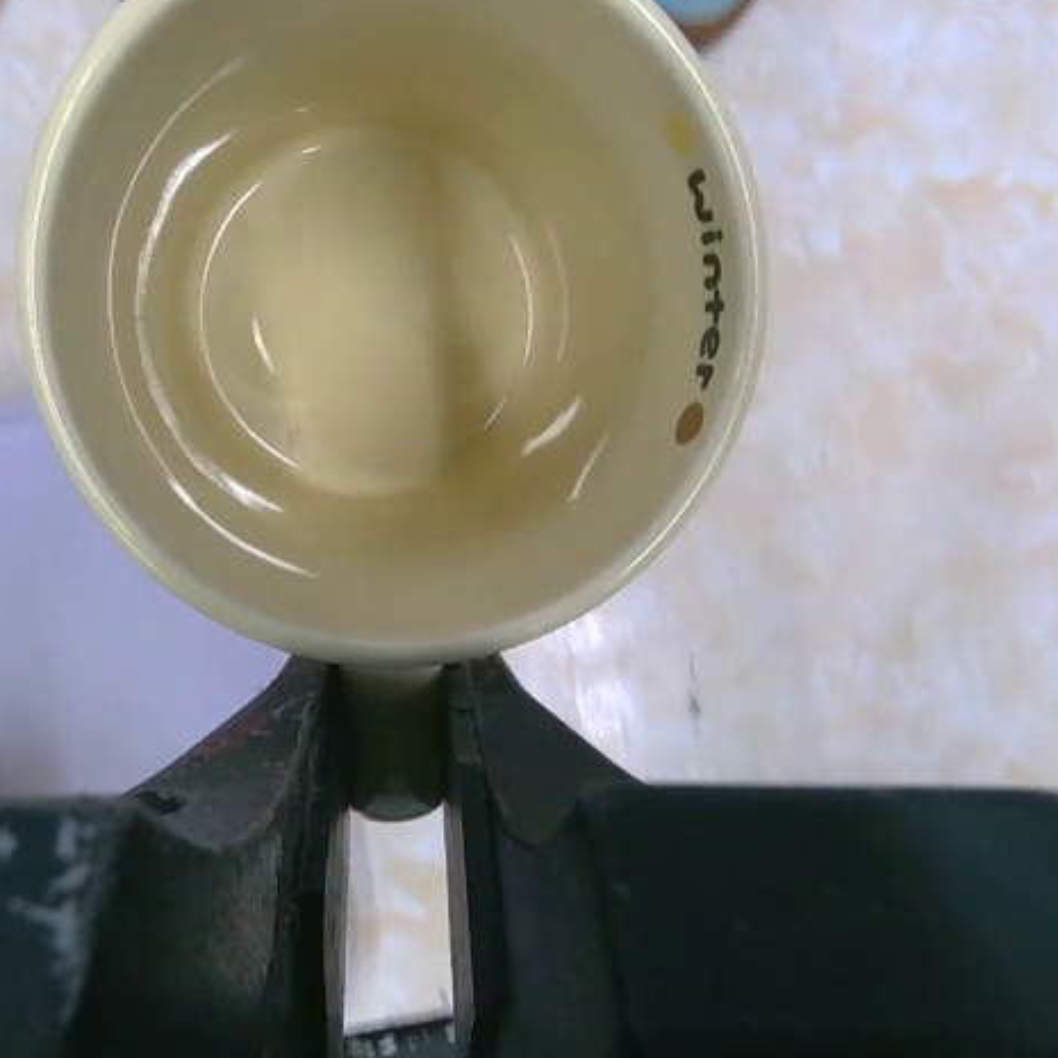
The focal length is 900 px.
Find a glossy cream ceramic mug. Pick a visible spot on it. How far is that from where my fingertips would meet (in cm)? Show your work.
Where the fingertips would meet: pixel (407, 640), depth ~ 14.9 cm
Glossy cream ceramic mug: pixel (594, 249), depth ~ 12.8 cm
Forward = object depth - fingertip depth = 12.8 - 14.9 = -2.1 cm
Right of the fingertips ~ 2.7 cm
Down from the fingertips ~ -5.9 cm
Total distance = sqrt(forward**2 + right**2 + down**2) = sqrt((-2.1)**2 + 2.7**2 + (-5.9)**2) = 6.8 cm
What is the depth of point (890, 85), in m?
0.32
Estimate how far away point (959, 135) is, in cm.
32.4
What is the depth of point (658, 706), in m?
0.30
